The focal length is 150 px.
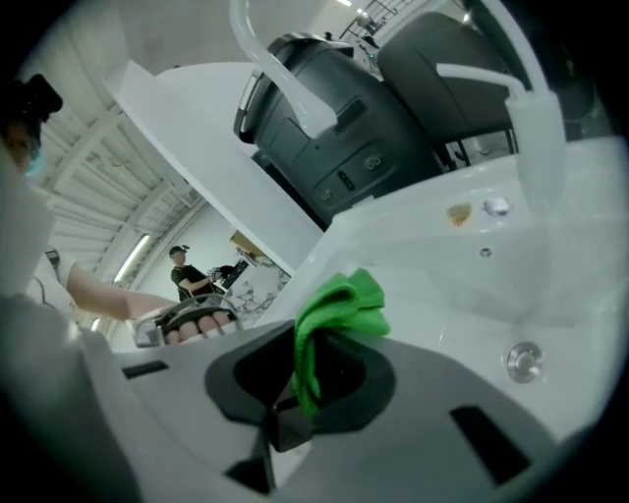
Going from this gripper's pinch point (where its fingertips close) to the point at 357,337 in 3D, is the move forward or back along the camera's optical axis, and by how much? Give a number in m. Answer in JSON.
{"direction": "back", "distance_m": 0.032}

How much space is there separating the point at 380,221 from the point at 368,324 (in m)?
0.244

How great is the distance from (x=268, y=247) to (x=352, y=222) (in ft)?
1.160

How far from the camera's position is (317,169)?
520 mm

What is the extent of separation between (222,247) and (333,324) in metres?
3.315

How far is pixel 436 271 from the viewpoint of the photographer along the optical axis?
0.575 ft

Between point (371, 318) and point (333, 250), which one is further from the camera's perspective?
point (333, 250)

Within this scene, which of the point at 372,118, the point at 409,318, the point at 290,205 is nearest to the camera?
the point at 409,318

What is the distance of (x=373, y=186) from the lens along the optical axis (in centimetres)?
46.2

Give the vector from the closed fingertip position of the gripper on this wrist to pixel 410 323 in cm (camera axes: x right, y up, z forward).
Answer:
(14.8, -4.8, 6.0)

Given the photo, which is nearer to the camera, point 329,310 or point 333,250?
point 329,310

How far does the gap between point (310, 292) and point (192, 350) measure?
29.4 cm

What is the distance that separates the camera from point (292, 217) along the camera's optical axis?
0.637 meters

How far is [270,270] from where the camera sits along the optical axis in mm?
873

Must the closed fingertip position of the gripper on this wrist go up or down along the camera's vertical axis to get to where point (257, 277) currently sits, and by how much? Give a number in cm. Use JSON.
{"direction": "down", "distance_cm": 11.0}

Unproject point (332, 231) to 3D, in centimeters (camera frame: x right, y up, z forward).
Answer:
(7.2, 5.2, 41.3)

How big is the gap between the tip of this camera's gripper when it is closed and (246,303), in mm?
815

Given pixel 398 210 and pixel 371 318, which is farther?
pixel 398 210

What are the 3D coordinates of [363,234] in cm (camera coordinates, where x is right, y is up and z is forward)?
(12.5, 3.4, 31.9)

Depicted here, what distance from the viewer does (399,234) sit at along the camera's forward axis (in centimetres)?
23.7

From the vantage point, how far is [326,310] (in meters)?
0.091

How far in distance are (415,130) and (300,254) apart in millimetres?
623

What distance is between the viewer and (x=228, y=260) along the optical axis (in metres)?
2.877

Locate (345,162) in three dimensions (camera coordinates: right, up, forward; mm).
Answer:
(129, 294, 450)

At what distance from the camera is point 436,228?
0.584 feet

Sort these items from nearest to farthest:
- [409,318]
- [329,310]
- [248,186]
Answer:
[329,310] → [409,318] → [248,186]
